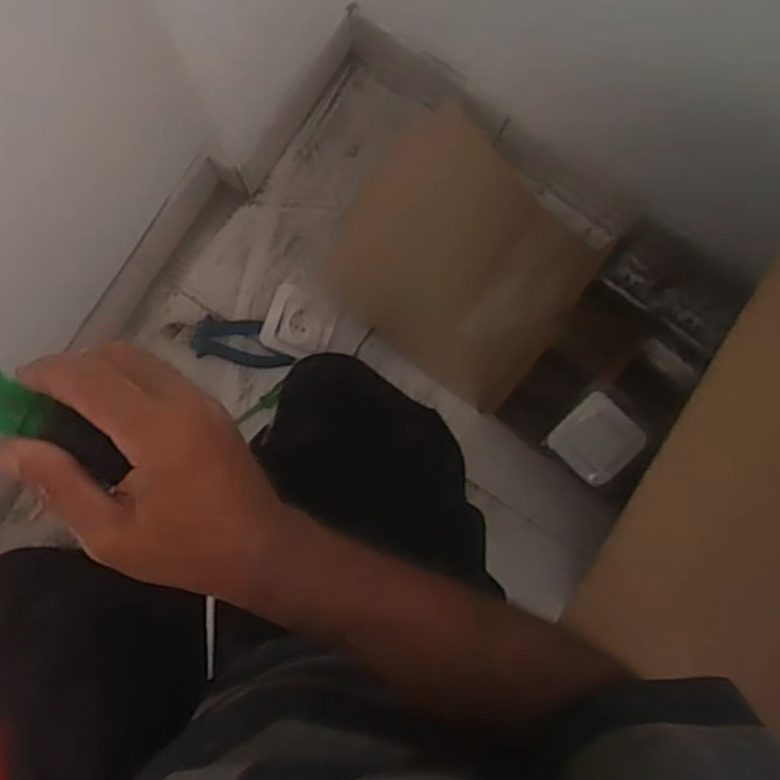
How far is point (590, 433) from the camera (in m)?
0.720
